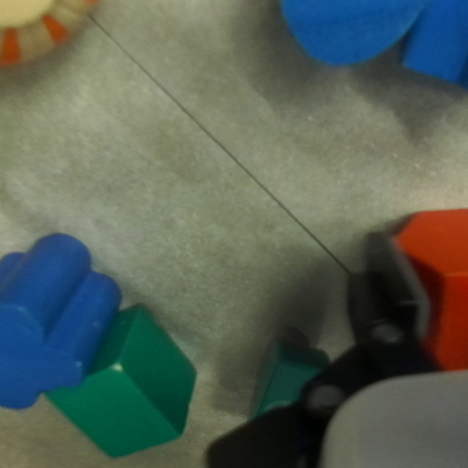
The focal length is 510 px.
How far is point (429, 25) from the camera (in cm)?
10.7
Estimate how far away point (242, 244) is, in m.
0.17
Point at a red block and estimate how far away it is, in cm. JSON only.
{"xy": [465, 247], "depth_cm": 14.1}
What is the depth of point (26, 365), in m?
0.15
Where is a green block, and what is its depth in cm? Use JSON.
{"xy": [128, 404], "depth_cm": 17.2}
